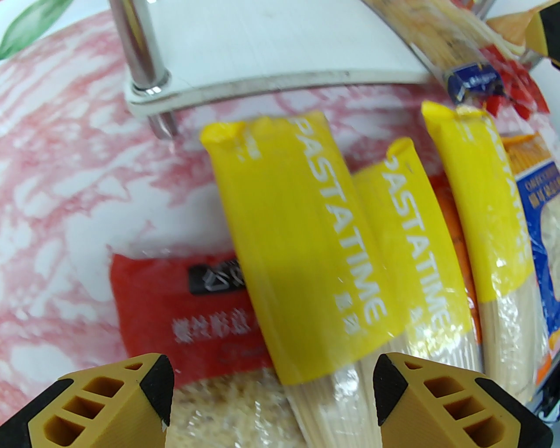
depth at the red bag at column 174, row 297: 6.3 inches
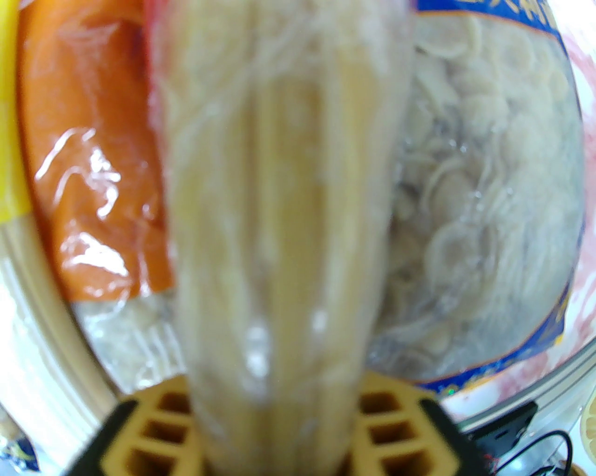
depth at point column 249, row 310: 1.8 inches
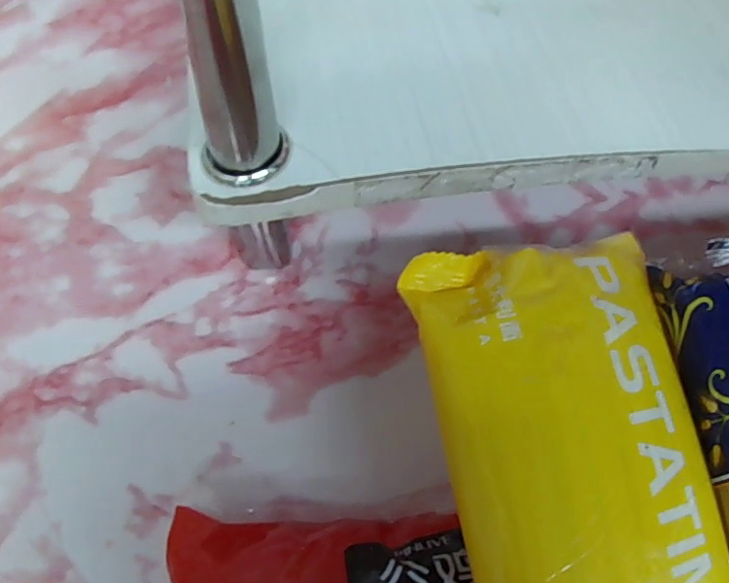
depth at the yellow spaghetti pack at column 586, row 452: 6.5 inches
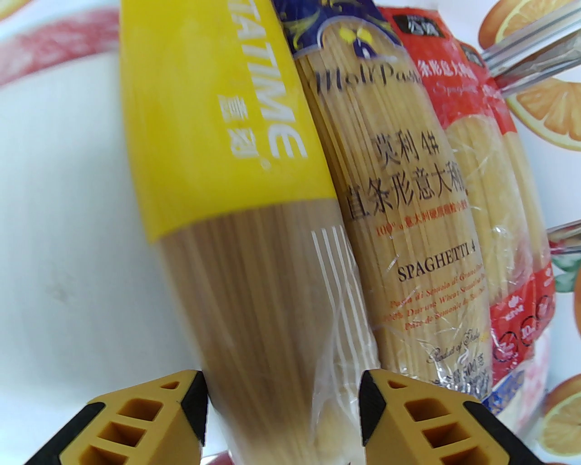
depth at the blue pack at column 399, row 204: 4.7 inches
